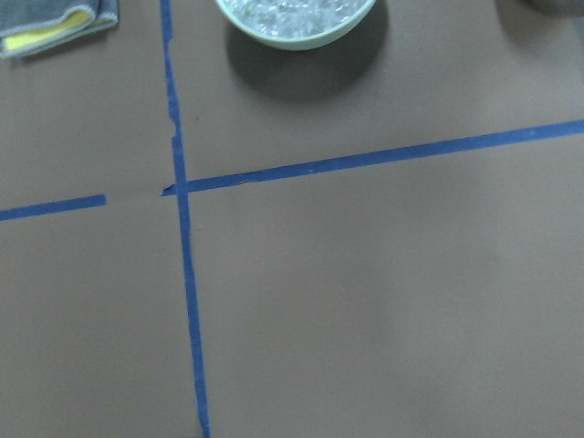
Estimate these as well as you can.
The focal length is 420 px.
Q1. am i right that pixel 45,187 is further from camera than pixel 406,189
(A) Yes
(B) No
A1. A

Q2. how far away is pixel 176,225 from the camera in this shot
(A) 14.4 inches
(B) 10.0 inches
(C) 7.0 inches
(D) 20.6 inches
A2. A

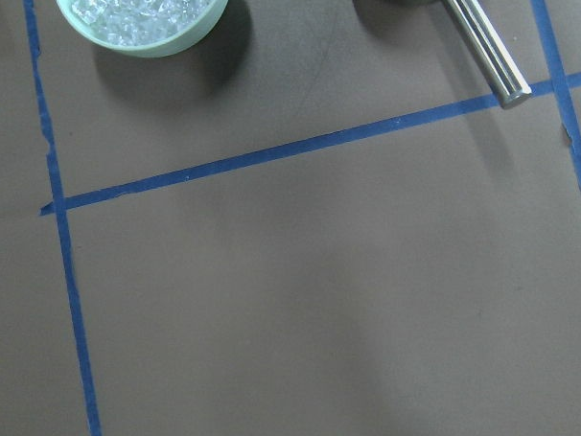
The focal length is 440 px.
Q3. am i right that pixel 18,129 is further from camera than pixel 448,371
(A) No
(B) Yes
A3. B

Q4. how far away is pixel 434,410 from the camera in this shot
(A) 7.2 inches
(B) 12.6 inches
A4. B

